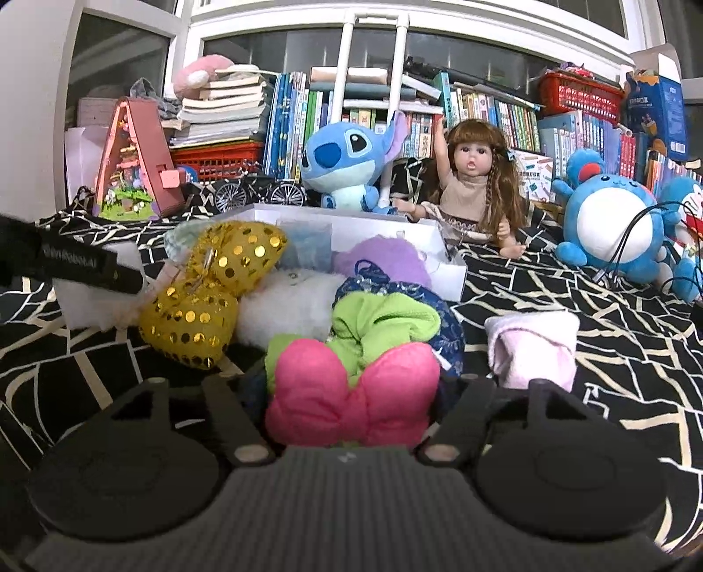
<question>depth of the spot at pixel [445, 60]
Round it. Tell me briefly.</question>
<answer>Close to 0.76 m.</answer>
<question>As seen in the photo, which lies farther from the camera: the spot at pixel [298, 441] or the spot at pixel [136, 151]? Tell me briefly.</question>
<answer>That's the spot at pixel [136, 151].</answer>
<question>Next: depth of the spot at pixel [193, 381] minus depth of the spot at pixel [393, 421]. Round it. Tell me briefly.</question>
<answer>Approximately 0.06 m.</answer>
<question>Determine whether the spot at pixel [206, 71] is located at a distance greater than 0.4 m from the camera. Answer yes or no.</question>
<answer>yes</answer>
